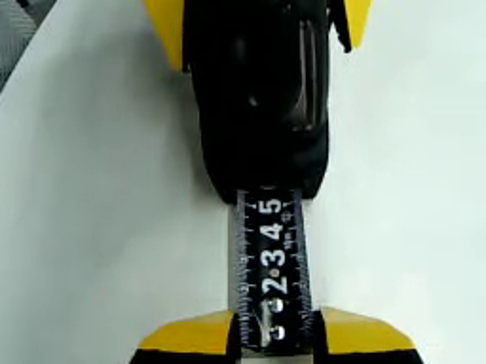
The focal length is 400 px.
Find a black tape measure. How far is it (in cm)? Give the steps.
Location: (276, 292)
Edge pixels: (238, 273), (306, 273)
Size in the image = 306 - 238 = 68 px
Real size ≈ 2.3 cm
Distance from the camera = focal length × real size / size in the image = 400 × 2.3 / 68 = 13.5 cm
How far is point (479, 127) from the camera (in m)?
0.17
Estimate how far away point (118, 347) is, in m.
0.12
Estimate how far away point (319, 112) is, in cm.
12.6
